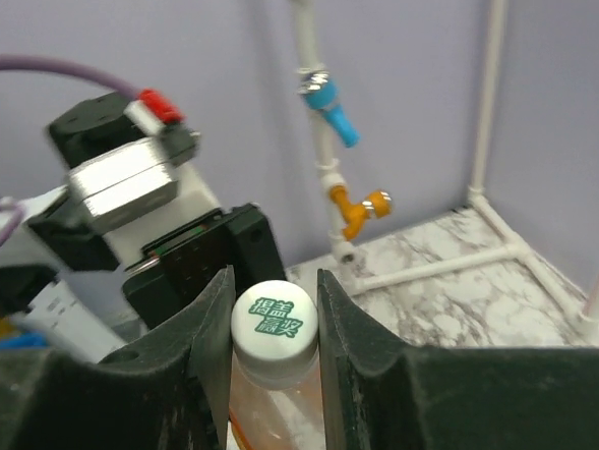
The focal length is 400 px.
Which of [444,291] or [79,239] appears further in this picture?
[444,291]

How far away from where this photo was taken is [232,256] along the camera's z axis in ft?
0.731

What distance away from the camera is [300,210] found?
866 mm

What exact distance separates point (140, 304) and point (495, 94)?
32.22 inches

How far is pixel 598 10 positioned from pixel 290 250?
2.219ft

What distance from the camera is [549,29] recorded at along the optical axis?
621 mm

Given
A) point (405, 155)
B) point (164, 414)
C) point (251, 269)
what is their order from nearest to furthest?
1. point (164, 414)
2. point (251, 269)
3. point (405, 155)

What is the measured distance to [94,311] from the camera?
0.859 metres

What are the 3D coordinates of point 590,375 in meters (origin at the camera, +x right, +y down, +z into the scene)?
(0.024, 0.012, 0.032)

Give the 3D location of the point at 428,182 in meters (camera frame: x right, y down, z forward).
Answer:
(0.300, -0.098, 0.929)

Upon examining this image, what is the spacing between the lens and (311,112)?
545 mm

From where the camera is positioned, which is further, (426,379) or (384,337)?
(384,337)

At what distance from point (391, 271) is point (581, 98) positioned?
0.451m

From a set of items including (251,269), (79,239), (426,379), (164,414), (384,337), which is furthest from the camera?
(79,239)

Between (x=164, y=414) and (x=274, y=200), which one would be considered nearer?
(x=164, y=414)

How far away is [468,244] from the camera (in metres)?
0.875

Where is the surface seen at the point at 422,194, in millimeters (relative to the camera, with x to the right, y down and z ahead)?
(291, -71, 946)

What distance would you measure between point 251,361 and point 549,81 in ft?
2.424

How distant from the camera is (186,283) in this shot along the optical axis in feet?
0.705

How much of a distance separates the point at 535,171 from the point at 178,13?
68.6 centimetres

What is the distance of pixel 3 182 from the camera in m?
0.647

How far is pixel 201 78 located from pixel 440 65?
1.472 feet

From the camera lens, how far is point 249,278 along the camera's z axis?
219 millimetres
